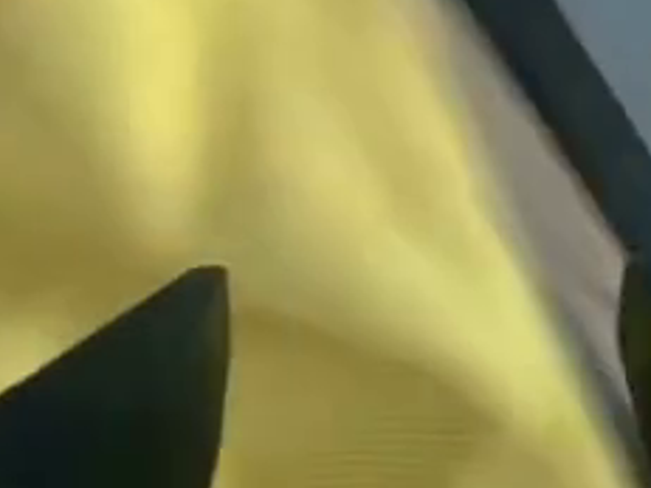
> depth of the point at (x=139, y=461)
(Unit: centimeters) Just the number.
7.6
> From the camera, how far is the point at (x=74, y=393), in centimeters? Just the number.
7.5
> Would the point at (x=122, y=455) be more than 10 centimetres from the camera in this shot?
no
